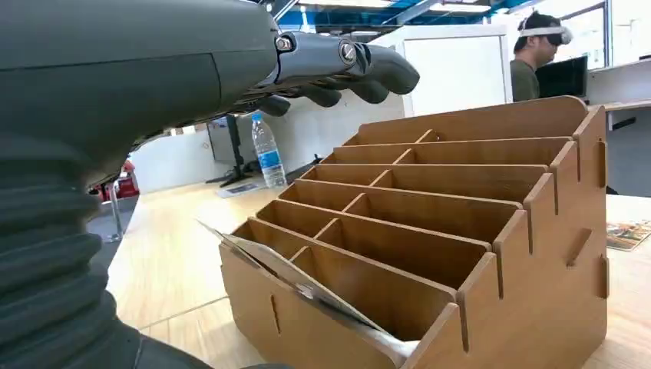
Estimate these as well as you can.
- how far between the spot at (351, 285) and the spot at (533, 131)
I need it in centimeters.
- Approx. 13.2 cm.
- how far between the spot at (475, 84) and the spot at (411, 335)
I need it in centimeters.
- Approx. 40.4 cm.
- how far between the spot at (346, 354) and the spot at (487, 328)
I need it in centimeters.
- Approx. 5.3 cm.
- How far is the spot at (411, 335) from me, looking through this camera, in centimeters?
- Approx. 13.1 cm.
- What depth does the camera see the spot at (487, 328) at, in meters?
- Approx. 0.117 m.
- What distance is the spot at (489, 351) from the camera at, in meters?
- Approx. 0.119 m.
